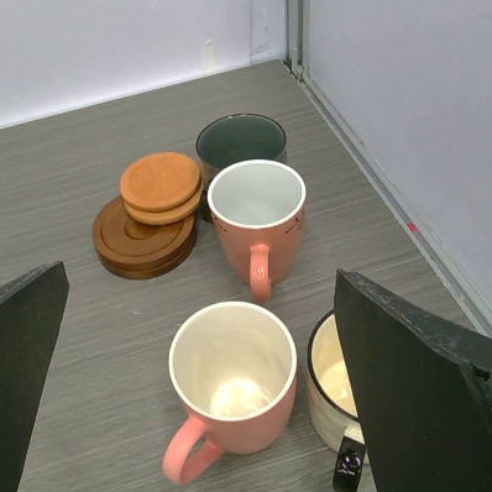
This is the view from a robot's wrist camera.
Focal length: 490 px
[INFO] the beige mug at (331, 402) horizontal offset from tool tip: right by 0.08 m
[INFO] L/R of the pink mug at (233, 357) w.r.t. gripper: right
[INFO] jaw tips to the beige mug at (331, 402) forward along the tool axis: 0.03 m
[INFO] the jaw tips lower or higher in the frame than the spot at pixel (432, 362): higher
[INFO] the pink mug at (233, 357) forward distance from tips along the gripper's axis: 0.07 m
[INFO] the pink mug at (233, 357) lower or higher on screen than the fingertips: lower
